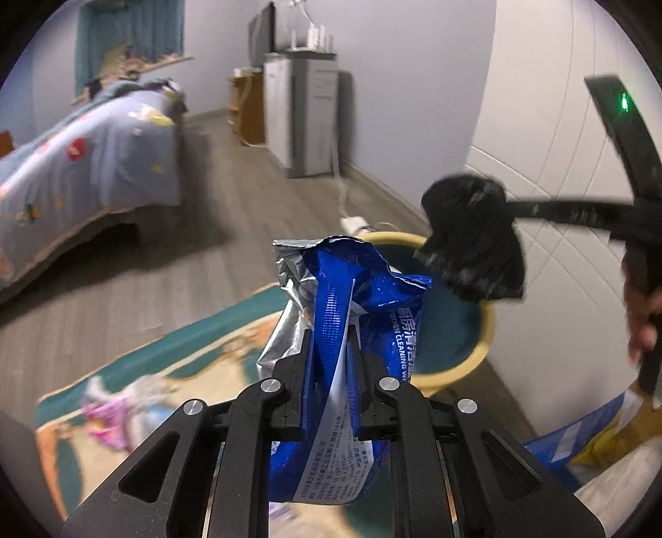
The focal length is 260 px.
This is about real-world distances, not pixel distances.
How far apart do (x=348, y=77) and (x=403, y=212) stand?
25.70 inches

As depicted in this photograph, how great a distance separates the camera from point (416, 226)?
835 mm

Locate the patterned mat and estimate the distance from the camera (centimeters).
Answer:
[198,347], 25.9 centimeters

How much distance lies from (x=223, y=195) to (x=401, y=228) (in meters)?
0.73

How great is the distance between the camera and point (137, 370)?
0.23 meters

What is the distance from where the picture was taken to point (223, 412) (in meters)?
0.07

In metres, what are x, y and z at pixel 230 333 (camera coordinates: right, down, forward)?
(-0.118, 0.070, 0.275)

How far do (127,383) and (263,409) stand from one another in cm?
28.5

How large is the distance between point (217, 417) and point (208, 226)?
0.88 metres

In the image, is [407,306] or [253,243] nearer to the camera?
[407,306]

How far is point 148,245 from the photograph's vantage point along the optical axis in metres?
0.73

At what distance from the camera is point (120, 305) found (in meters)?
0.55

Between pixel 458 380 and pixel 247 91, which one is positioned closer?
pixel 458 380

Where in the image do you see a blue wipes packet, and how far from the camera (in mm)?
(372, 314), 134 mm

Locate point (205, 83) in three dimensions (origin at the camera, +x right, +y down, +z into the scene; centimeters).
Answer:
(-146.7, -219.5, 206.3)

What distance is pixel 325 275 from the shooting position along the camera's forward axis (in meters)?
0.13

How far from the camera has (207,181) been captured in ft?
3.52

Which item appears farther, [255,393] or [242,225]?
[242,225]

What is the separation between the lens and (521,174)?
0.33m
